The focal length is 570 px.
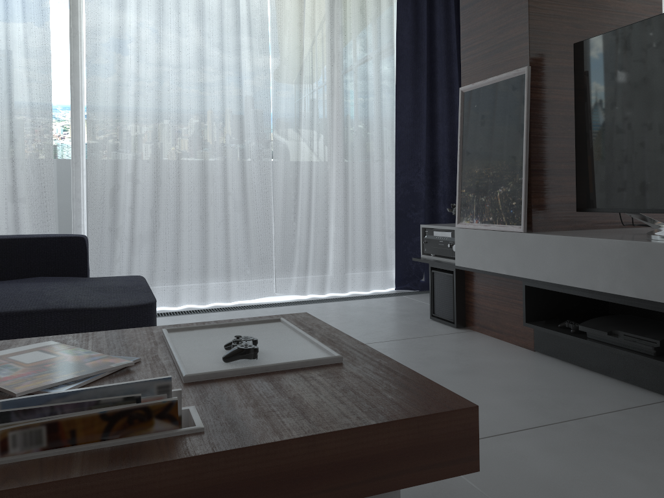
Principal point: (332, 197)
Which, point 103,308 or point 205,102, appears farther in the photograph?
point 205,102

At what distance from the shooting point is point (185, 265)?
11.7ft

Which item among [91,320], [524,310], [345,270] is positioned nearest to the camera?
[91,320]

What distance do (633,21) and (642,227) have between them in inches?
37.6

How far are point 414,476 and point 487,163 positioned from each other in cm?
201

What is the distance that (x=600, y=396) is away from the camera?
1.87 m

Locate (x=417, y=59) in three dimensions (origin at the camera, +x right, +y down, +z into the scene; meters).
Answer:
(0.62, -1.00, 4.12)

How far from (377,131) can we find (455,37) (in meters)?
0.93

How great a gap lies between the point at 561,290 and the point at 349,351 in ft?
4.31

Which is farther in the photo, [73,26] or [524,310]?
[73,26]

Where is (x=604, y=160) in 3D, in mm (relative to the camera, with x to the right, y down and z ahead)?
(1071, -147, 2250)

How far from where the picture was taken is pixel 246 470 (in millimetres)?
737

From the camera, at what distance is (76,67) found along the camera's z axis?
3430 millimetres

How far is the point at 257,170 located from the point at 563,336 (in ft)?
7.12

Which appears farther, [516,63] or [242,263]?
[242,263]

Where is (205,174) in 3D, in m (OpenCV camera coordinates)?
(-0.78, -0.14, 3.55)

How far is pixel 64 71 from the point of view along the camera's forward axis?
11.3 feet

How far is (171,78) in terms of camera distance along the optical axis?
11.6 ft

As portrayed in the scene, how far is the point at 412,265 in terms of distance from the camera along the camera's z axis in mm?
4104

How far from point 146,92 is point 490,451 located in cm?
285

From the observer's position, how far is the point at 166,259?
351 cm

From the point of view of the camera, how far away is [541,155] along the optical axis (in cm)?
244

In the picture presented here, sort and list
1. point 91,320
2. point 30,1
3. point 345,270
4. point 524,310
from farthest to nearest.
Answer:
point 345,270 → point 30,1 → point 524,310 → point 91,320
